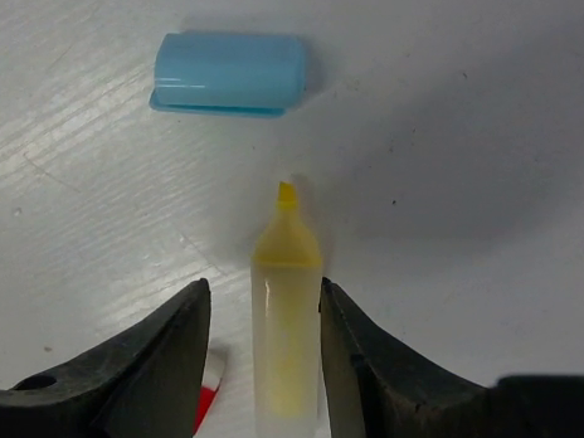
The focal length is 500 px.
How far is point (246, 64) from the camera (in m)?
0.132
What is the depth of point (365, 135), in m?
0.156
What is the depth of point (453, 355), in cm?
18.2
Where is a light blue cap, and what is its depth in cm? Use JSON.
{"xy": [213, 73], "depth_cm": 13.3}
